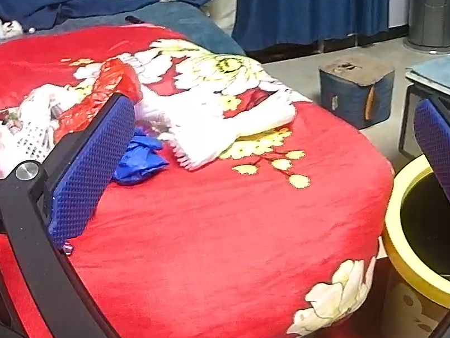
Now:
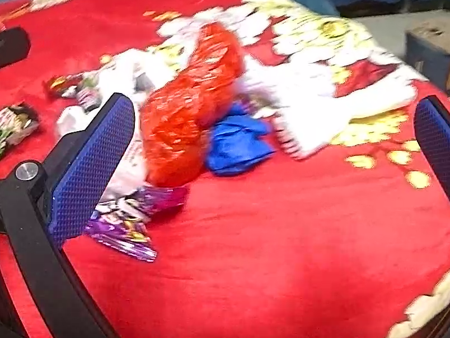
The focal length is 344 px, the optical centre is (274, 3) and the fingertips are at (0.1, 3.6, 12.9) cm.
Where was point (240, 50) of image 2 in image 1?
[136, 80]
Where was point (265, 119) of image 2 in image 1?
[163, 140]
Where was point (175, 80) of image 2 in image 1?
[80, 103]
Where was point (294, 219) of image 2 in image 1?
[187, 217]
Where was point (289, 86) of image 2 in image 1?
[180, 109]
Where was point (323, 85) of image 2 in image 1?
[212, 109]
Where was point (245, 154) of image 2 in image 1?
[141, 164]
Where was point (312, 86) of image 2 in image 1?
[202, 110]
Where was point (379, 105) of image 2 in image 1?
[264, 124]
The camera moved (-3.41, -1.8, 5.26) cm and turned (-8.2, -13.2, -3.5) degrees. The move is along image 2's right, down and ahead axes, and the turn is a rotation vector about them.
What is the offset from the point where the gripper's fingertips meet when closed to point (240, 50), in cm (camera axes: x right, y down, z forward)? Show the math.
Match in image 1: (136, 80)
Lens distortion: too large to triangulate
Estimated depth ≈ 27.7 cm
Right of the camera = (x - centre x) * depth / focal length = (240 - 274) * 27.7 / 344 = -2.7 cm
Down from the camera = (y - centre y) * depth / focal length = (50 - 3) * 27.7 / 344 = 3.8 cm
Offset = (right, down, depth) - fingertips = (-2.7, 3.8, 27.7) - (0.1, 3.6, 12.9) = (-2.8, 0.2, 14.8) cm
Between the fingers? no
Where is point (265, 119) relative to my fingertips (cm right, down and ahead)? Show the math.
Match in image 1: (163, 140)
Lens distortion: too large to triangulate
Estimated depth ≈ 31.7 cm
Right of the camera ≈ -0.9 cm
Down from the camera ≈ 11.2 cm
Offset = (right, down, depth) - fingertips = (-0.9, 11.2, 31.7) - (0.1, 3.6, 12.9) = (-1.0, 7.6, 18.8) cm
Between the fingers? no
